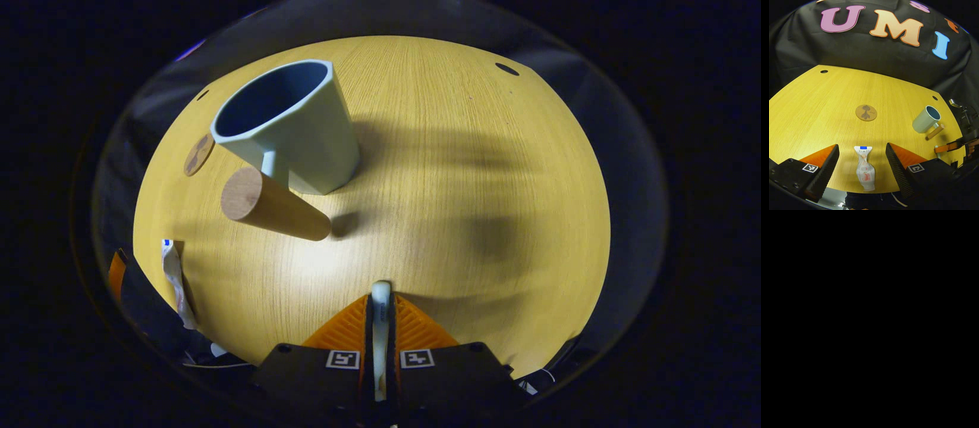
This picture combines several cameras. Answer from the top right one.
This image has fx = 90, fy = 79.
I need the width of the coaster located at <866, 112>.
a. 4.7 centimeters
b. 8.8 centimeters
b. 8.8 centimeters
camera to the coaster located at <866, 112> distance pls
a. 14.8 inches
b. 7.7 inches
a. 14.8 inches
